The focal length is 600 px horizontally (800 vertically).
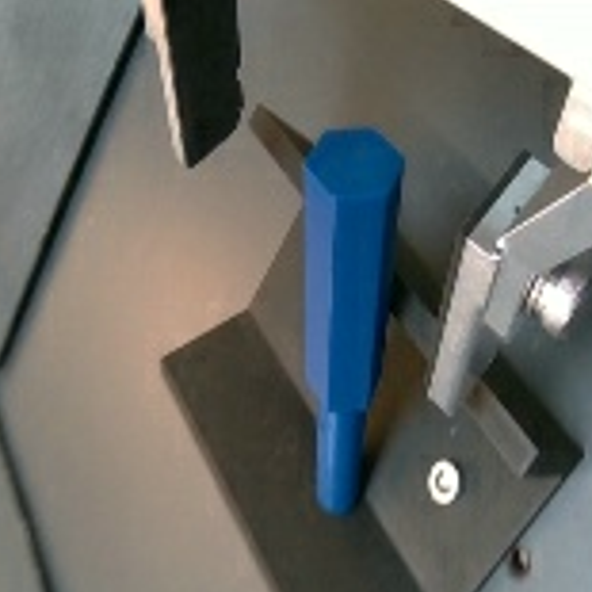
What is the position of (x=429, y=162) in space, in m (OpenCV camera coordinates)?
(0.047, -0.035, 0.214)

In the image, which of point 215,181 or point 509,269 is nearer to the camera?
point 509,269

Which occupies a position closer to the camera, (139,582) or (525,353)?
(525,353)

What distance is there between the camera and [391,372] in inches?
8.00

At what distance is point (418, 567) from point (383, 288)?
8.2cm

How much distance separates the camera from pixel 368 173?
0.132 meters

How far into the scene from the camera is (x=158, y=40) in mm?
146

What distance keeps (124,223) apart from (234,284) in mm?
88

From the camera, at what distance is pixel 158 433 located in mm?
282

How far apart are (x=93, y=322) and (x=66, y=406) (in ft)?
0.134

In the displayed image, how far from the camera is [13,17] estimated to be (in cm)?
32.3

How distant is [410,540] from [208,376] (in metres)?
0.088

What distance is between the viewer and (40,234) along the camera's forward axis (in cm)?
35.1

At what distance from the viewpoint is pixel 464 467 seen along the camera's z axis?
18.4cm

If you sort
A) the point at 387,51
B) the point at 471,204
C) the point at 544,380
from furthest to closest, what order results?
the point at 387,51
the point at 471,204
the point at 544,380

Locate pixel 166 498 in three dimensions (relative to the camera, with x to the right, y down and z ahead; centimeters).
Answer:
(-6.1, 7.1, 27.3)

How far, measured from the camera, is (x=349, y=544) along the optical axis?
7.60 inches

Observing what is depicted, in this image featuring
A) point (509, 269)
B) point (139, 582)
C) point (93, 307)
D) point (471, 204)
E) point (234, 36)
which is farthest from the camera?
point (93, 307)

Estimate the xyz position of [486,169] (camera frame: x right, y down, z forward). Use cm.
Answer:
(6.3, -3.1, 20.0)

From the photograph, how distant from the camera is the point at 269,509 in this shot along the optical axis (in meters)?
0.198

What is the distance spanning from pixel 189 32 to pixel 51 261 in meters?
0.245

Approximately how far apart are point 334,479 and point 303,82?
129 millimetres

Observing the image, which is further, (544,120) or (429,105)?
(429,105)
